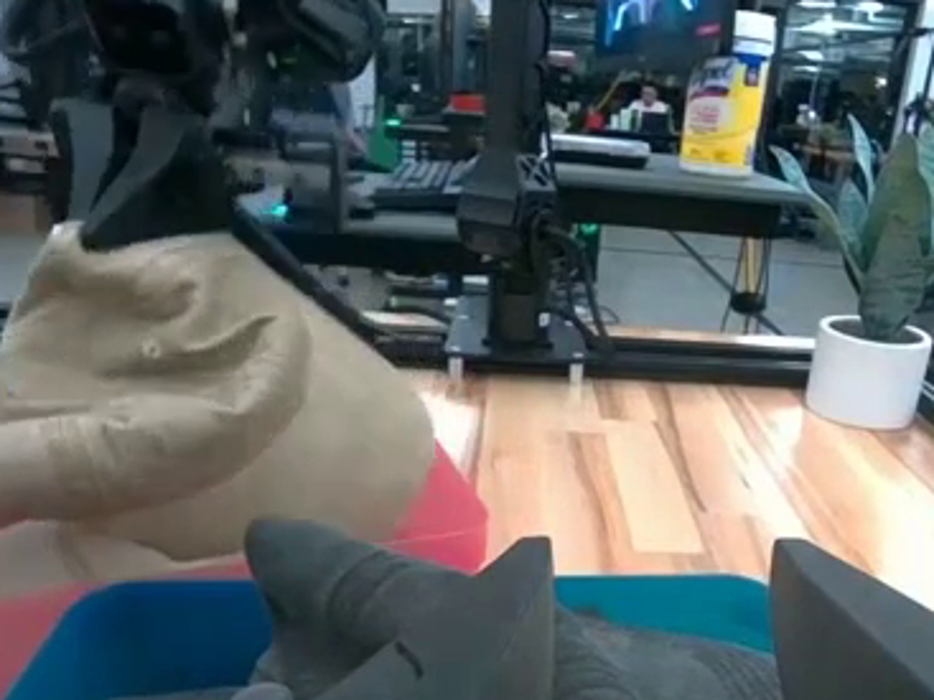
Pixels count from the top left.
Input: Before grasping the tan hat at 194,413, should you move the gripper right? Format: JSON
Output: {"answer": false}
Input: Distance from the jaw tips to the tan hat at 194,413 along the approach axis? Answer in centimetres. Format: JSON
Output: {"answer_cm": 20.5}
